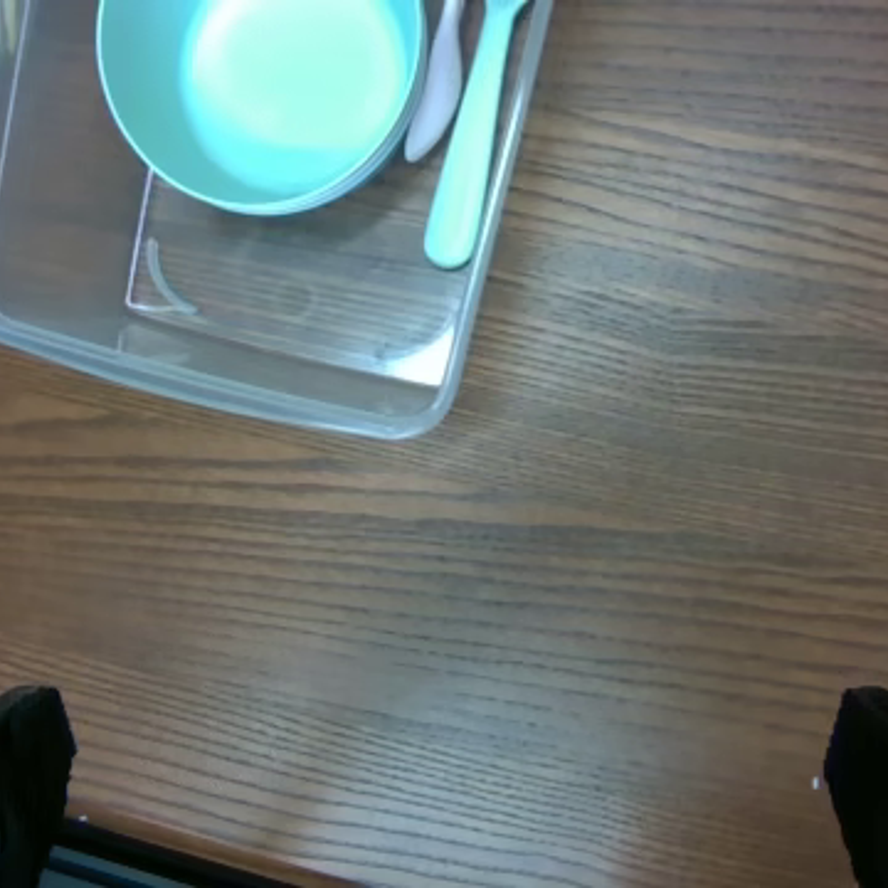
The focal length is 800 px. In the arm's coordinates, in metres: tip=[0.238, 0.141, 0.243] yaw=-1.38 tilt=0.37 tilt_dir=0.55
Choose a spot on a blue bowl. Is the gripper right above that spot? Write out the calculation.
Blue bowl: at (260, 87)
Spot straight below the gripper: (518, 472)
Gap right in the picture ~ -0.110 m
Gap up in the picture ~ 0.160 m
Picture right, in the arm's axes = (cos(yaw), sin(yaw)) = (cos(-1.38), sin(-1.38)) = (0.190, -0.982)
Picture up, in the arm's axes = (-sin(yaw), cos(yaw)) = (0.982, 0.190)
Move = gap right * picture right + gap up * picture up = -0.110 * (0.190, -0.982) + 0.160 * (0.982, 0.190) = (0.136, 0.138) m
Goal = tip + move = (0.238, 0.141) + (0.136, 0.138) = (0.374, 0.279) m
Length of the move = sqrt(0.136**2 + 0.138**2) = 0.194 m
Lined up (within 0.02 m)? 0.194 >= 0.02, so no
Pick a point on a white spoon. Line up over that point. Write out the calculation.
White spoon: at (440, 87)
Spot straight below the gripper: (518, 472)
Gap right in the picture ~ -0.035 m
Gap up in the picture ~ 0.161 m
Picture right, in the arm's axes = (cos(yaw), sin(yaw)) = (cos(-1.38), sin(-1.38)) = (0.190, -0.982)
Picture up, in the arm's axes = (-sin(yaw), cos(yaw)) = (0.982, 0.190)
Move = gap right * picture right + gap up * picture up = -0.035 * (0.190, -0.982) + 0.161 * (0.982, 0.190) = (0.151, 0.065) m
Goal = tip + move = (0.238, 0.141) + (0.151, 0.065) = (0.389, 0.206) m
Length of the move = sqrt(0.151**2 + 0.065**2) = 0.164 m
Lined up to begin with (within 0.02 m)? 0.164 >= 0.02, so no
